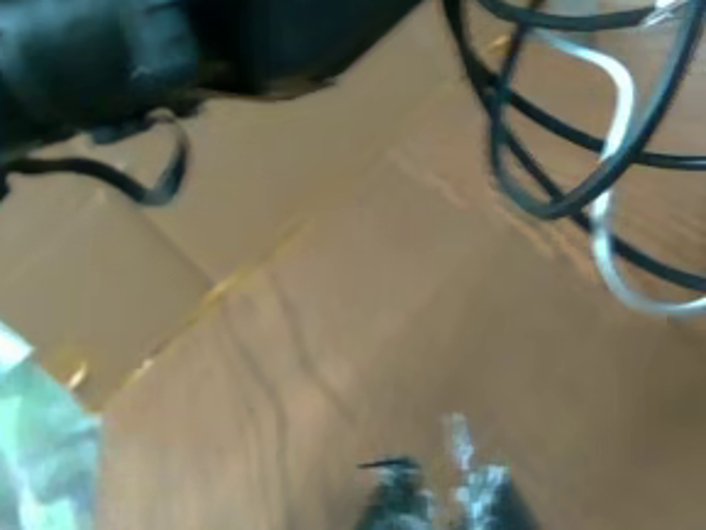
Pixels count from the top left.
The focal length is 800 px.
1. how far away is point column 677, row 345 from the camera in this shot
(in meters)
0.410 meters
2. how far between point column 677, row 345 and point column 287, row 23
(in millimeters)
296 millimeters
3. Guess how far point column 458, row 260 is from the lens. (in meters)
0.641 meters
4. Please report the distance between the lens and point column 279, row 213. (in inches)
38.1 inches
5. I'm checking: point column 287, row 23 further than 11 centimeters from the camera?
Yes
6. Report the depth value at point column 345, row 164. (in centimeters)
97.1 centimeters
